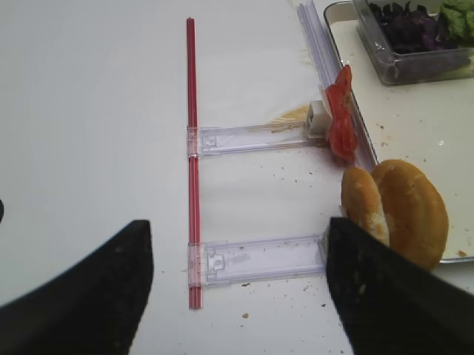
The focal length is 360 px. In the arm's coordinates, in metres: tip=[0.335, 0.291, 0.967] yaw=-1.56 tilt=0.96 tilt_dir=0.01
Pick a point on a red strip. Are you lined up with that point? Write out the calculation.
Red strip: at (195, 211)
Spot straight below the gripper: (238, 339)
Gap right in the picture ≈ -0.042 m
Gap up in the picture ≈ 0.115 m
Picture right, in the arm's axes = (cos(yaw), sin(yaw)) = (cos(-1.56), sin(-1.56)) = (0.011, -1.000)
Picture up, in the arm's axes = (-sin(yaw), cos(yaw)) = (1.000, 0.011)
Move = gap right × picture right + gap up × picture up = -0.042 × (0.011, -1.000) + 0.115 × (1.000, 0.011) = (0.115, 0.043) m
Target = tip + move = (0.335, 0.291) + (0.115, 0.043) = (0.450, 0.334) m
Distance to move = √(0.115² + 0.043²) = 0.123 m
Lined up (within 0.02 m)? 0.123 ≥ 0.02, so no
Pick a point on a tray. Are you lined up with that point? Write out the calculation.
Tray: at (418, 123)
Spot straight below the gripper: (238, 339)
Gap right in the picture ≈ 0.203 m
Gap up in the picture ≈ 0.216 m
Picture right, in the arm's axes = (cos(yaw), sin(yaw)) = (cos(-1.56), sin(-1.56)) = (0.011, -1.000)
Picture up, in the arm's axes = (-sin(yaw), cos(yaw)) = (1.000, 0.011)
Move = gap right × picture right + gap up × picture up = 0.203 × (0.011, -1.000) + 0.216 × (1.000, 0.011) = (0.218, -0.201) m
Target = tip + move = (0.335, 0.291) + (0.218, -0.201) = (0.553, 0.090) m
Distance to move = √(0.218² + (-0.201)²) = 0.297 m
Lined up (within 0.02 m)? 0.297 ≥ 0.02, so no
